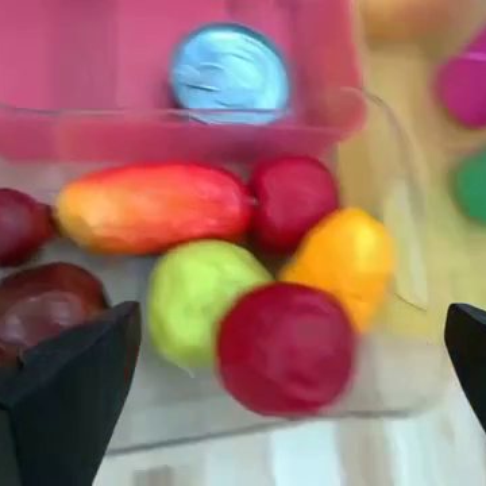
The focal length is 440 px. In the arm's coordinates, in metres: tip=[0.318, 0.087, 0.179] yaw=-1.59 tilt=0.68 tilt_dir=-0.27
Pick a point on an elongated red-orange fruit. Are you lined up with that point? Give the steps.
Elongated red-orange fruit: pixel (153, 207)
Spot straight below the gripper: (239, 343)
Error right in the image: about -0.044 m
Error up in the image: about 0.079 m
Image right, in the arm's axes = (cos(yaw), sin(yaw)) = (cos(-1.59), sin(-1.59)) = (-0.019, -1.000)
Image up, in the arm's axes = (-sin(yaw), cos(yaw)) = (1.000, -0.019)
Move = error right * image right + error up * image up = -0.044 * (-0.019, -1.000) + 0.079 * (1.000, -0.019) = (0.080, 0.042) m
Goal = tip + move = (0.318, 0.087) + (0.080, 0.042) = (0.398, 0.129) m
Distance to move = sqrt(0.080^2 + 0.042^2) = 0.090 m
Lined up (within 0.02 m)? 0.090 >= 0.02, so no
